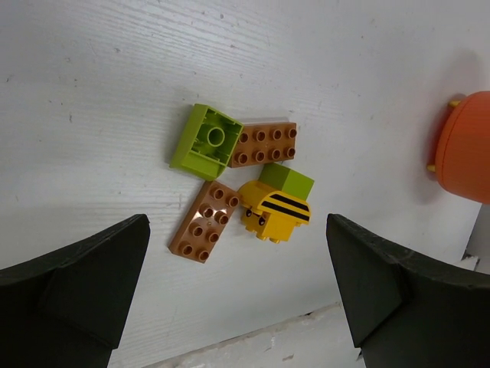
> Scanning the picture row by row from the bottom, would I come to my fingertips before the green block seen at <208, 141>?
yes
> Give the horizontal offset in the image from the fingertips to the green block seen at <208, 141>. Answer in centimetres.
1.9 left
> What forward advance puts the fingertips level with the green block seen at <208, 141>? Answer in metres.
0.067
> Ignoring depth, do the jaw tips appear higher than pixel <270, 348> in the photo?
yes
